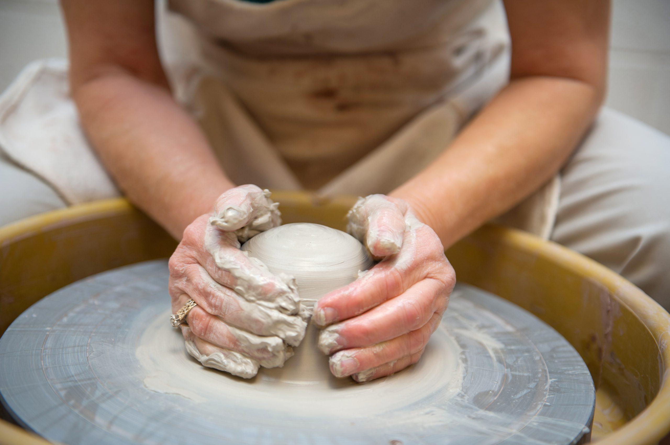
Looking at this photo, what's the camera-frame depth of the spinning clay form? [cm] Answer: Roughly 46.6cm.
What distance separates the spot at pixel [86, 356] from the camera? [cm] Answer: Roughly 46.8cm.
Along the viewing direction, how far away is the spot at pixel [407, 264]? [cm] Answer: Roughly 45.6cm.
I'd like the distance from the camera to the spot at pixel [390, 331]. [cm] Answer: Roughly 43.8cm.
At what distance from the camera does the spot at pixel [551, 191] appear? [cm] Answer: Roughly 64.8cm.
